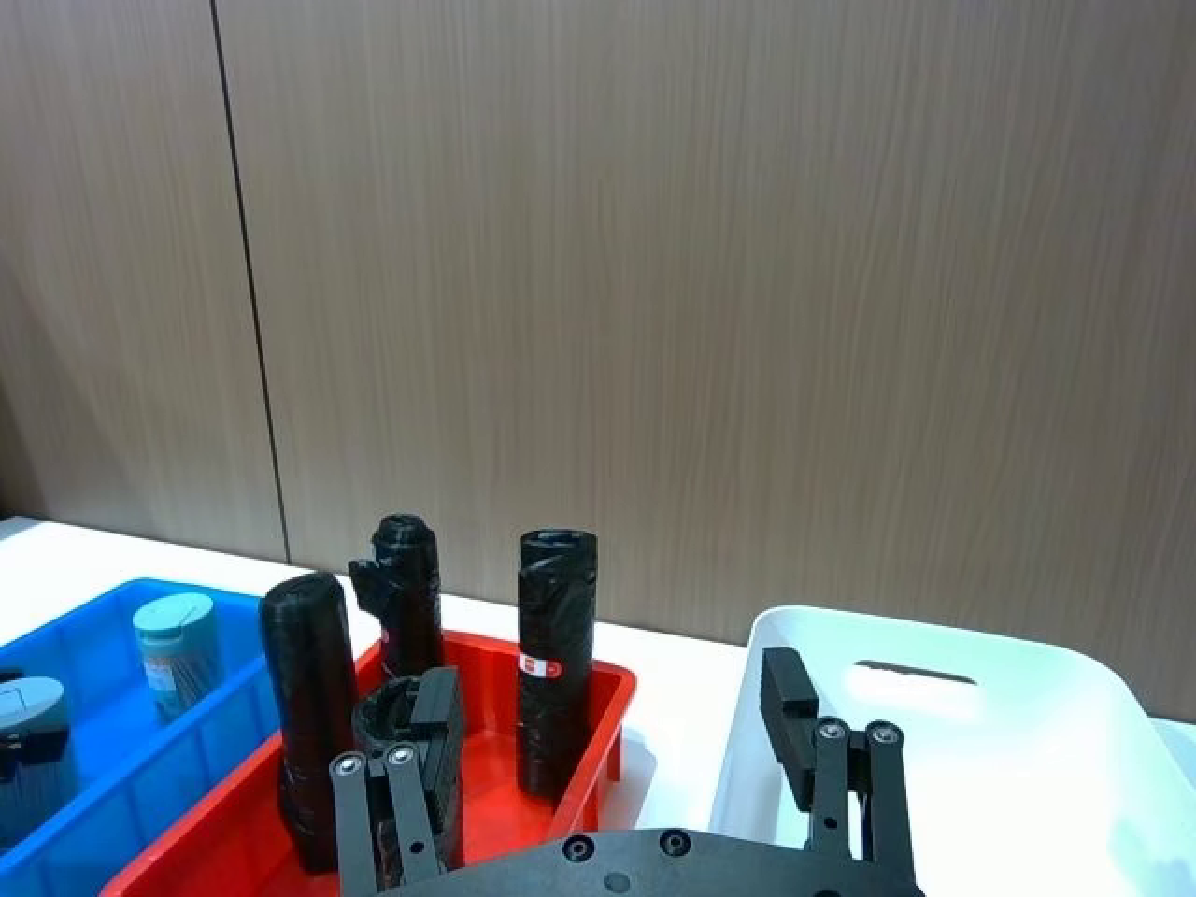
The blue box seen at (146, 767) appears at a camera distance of 15.1 inches.
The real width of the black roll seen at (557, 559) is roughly 1.6 inches.
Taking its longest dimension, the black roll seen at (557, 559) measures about 6.4 inches.
